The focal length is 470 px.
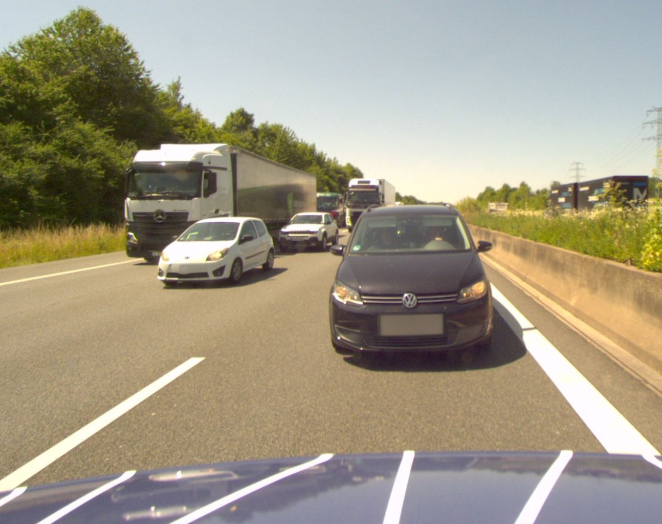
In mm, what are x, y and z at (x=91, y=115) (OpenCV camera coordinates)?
(-14850, -9508, 32174)

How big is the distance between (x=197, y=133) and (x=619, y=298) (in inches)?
1533

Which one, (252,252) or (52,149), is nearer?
(252,252)

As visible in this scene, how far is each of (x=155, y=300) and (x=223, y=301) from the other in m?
1.42

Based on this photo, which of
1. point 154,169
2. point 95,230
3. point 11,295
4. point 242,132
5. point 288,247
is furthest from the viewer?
point 242,132

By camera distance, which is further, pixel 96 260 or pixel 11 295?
pixel 96 260

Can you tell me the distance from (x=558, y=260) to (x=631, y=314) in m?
3.00

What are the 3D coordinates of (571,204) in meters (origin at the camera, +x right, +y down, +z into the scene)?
(22.65, -5.31, 40.05)

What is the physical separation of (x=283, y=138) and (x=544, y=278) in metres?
69.8

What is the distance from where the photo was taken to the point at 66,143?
25.5m

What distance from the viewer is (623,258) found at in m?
5.71

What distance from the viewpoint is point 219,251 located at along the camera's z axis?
10717mm

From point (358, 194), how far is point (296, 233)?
54.0ft

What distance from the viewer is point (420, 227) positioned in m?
5.74

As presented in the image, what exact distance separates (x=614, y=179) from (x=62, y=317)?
3385 cm

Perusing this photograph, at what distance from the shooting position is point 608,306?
551cm

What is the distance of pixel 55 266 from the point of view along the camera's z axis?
17.2 metres

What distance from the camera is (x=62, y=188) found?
79.8 feet

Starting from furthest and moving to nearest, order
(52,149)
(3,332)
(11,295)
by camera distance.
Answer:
1. (52,149)
2. (11,295)
3. (3,332)

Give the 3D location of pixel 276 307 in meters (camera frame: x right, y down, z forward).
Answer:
(-0.87, 0.78, 8.75)

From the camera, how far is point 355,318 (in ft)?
15.2

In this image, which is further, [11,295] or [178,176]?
[178,176]

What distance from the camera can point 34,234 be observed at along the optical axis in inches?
895
